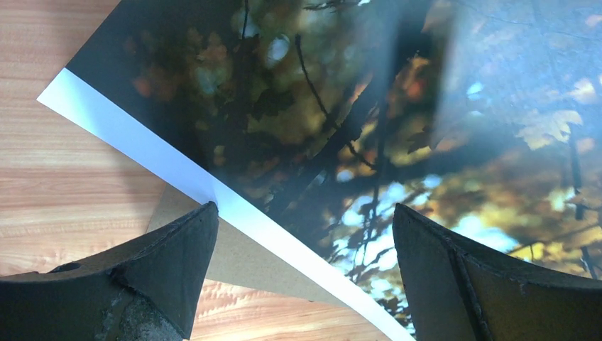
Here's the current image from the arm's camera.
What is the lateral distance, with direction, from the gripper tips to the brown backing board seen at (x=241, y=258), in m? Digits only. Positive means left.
0.035
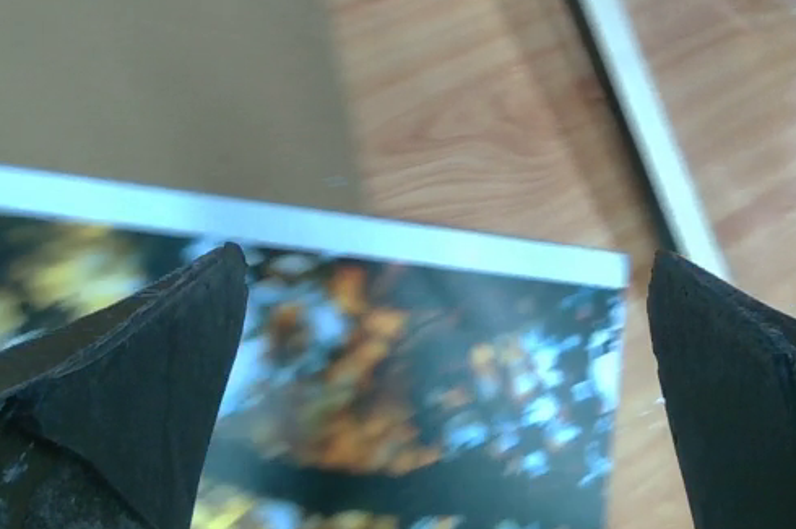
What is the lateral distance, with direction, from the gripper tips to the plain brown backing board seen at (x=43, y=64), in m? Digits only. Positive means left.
0.170
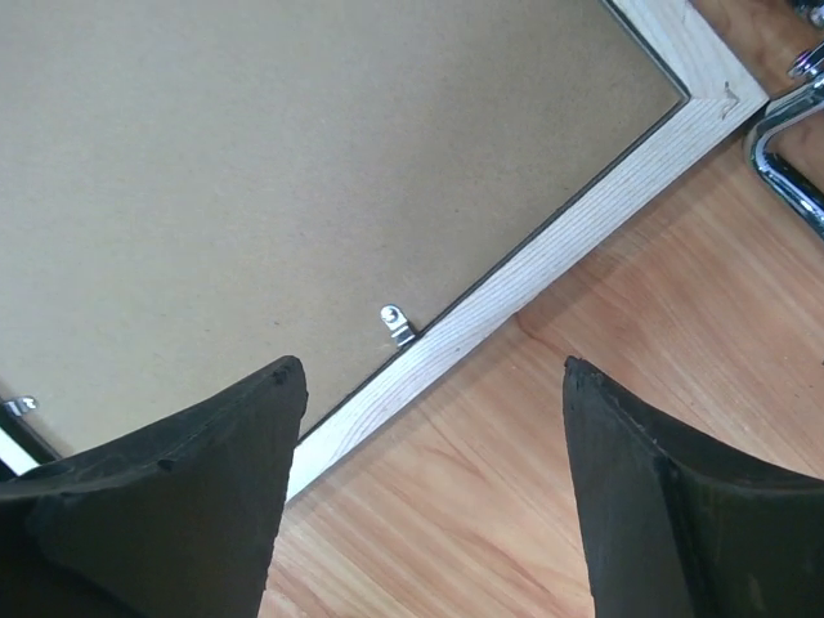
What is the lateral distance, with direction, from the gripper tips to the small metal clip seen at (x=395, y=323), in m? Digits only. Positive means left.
0.015
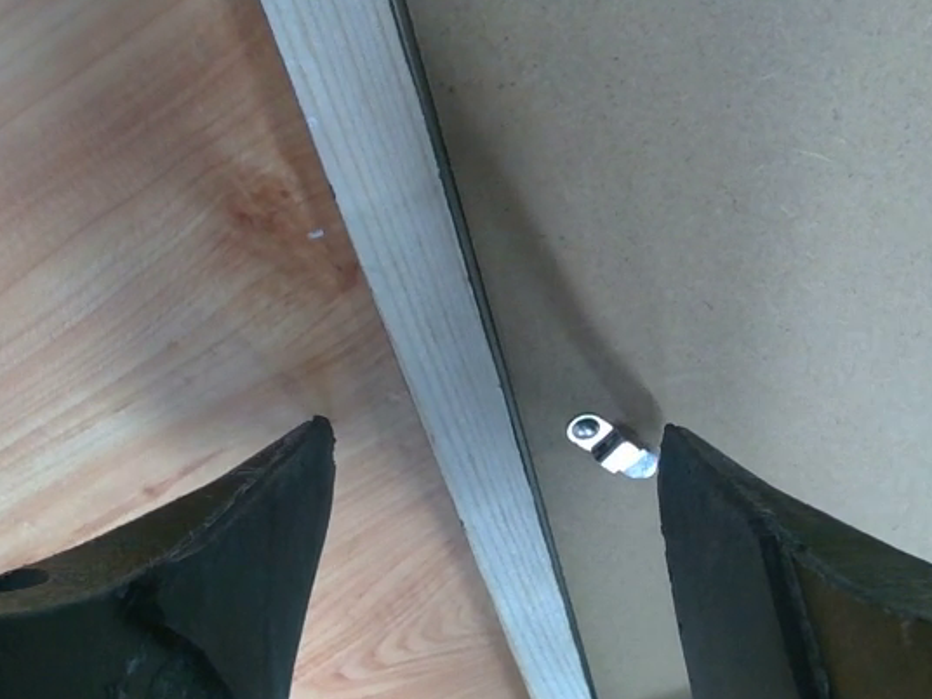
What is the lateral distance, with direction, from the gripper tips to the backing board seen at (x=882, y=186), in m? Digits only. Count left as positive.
-0.068
